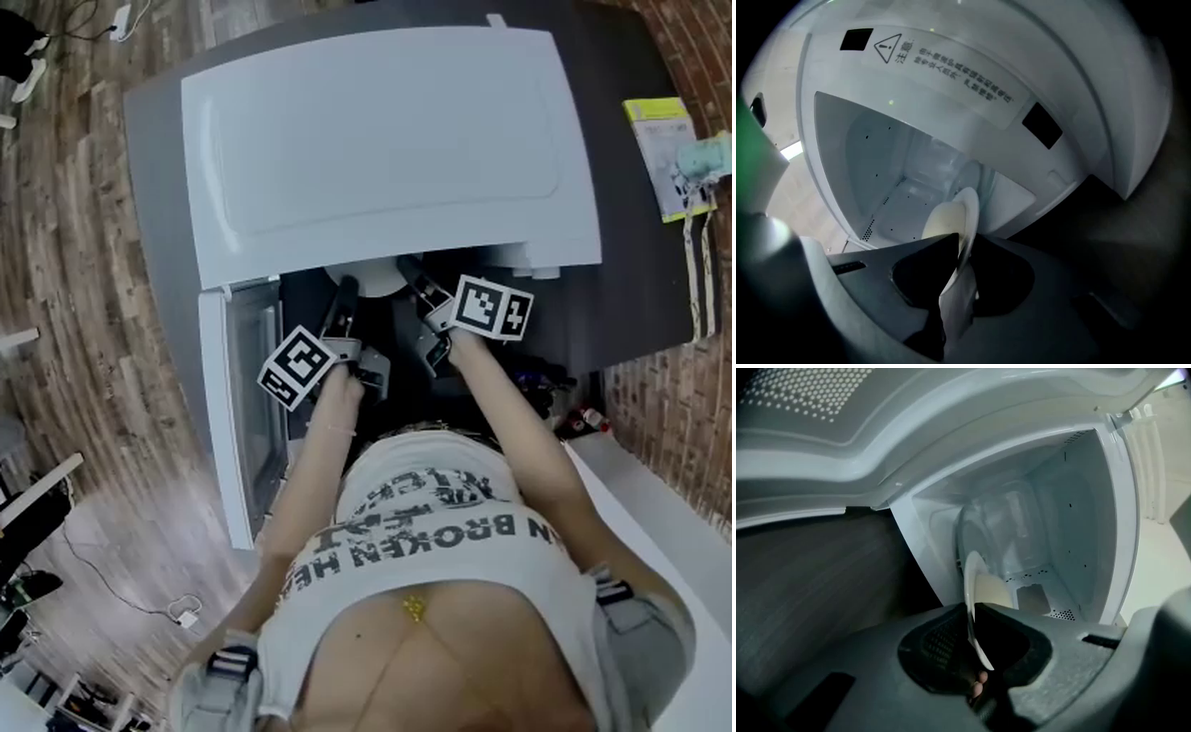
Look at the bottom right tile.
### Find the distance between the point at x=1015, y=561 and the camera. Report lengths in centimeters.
39.0 cm

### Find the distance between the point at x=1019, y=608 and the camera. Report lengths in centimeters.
26.1 cm

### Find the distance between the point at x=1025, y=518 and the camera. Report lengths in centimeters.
32.8 cm

